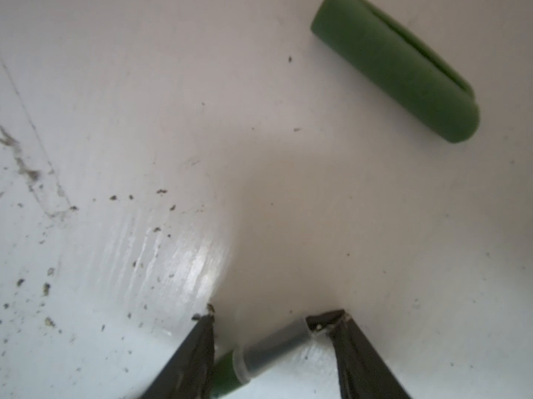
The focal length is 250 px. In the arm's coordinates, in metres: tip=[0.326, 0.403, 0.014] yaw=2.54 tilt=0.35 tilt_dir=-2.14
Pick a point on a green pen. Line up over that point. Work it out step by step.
Green pen: pixel (226, 370)
Going straight down, the gripper lands at: (272, 324)
Offset right in the picture ≈ -0.017 m
Offset up in the picture ≈ -0.015 m
Picture right, in the arm's axes = (cos(yaw), sin(yaw)) = (cos(2.54), sin(2.54)) = (-0.824, 0.566)
Picture up, in the arm's axes = (-sin(yaw), cos(yaw)) = (-0.566, -0.824)
Move = offset right · picture right + offset up · picture up = -0.017 · (-0.824, 0.566) + (-0.015) · (-0.566, -0.824) = (0.022, 0.003) m
Goal = tip + move = (0.326, 0.403) + (0.022, 0.003) = (0.348, 0.406) m
Distance to move = √(0.022² + 0.003²) = 0.022 m
Already lined up (within 0.02 m)? 0.022 ≥ 0.02, so no
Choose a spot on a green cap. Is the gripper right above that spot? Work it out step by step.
Green cap: pixel (395, 63)
Going straight down, the gripper lands at: (272, 324)
Offset right in the picture ≈ 0.036 m
Offset up in the picture ≈ 0.085 m
Picture right, in the arm's axes = (cos(yaw), sin(yaw)) = (cos(2.54), sin(2.54)) = (-0.824, 0.566)
Picture up, in the arm's axes = (-sin(yaw), cos(yaw)) = (-0.566, -0.824)
Move = offset right · picture right + offset up · picture up = 0.036 · (-0.824, 0.566) + 0.085 · (-0.566, -0.824) = (-0.078, -0.050) m
Goal = tip + move = (0.326, 0.403) + (-0.078, -0.050) = (0.248, 0.353) m
Distance to move = √((-0.078)² + (-0.050)²) = 0.093 m
Lined up (within 0.02 m)? 0.093 ≥ 0.02, so no
